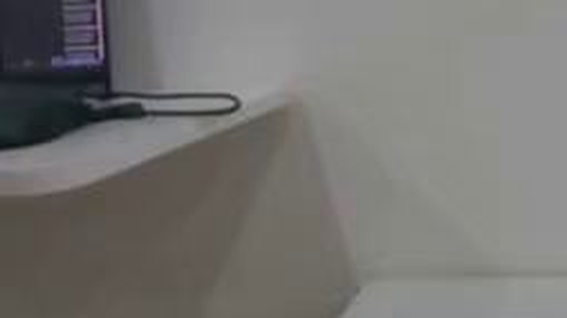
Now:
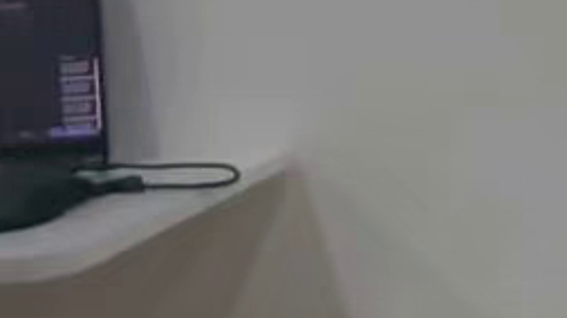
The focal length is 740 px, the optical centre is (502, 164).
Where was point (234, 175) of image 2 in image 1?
[235, 104]
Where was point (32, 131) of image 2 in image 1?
[34, 59]
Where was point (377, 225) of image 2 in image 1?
[379, 163]
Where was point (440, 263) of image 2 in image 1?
[441, 203]
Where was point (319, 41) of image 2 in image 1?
out of view
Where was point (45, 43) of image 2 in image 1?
out of view
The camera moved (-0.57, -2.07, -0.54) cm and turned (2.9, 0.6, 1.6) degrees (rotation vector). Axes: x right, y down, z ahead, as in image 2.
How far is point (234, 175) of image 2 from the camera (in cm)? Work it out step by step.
Same point in image 1: (235, 104)
Lens distortion: small
With the camera's turn undone = (235, 104) rotated by (-2.9, -0.6, -1.6) degrees = (226, 149)
Parallax in y = 149 - 175 = -26 px
Pixels from centre = 149 - 164 = -15 px
Depth = (focal length × move down - pixels from centre × move ahead) / parallax = (740 × (-2.07) - (-15) × (-0.54)) / (-26) = (-1531.8 - 8.1) / (-26) = -1539.9 / (-26) = 59.2 cm
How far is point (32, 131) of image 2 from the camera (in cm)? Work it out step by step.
Same point in image 1: (34, 59)
Lens distortion: too large to triangulate
Depth ≈ 72.9 cm
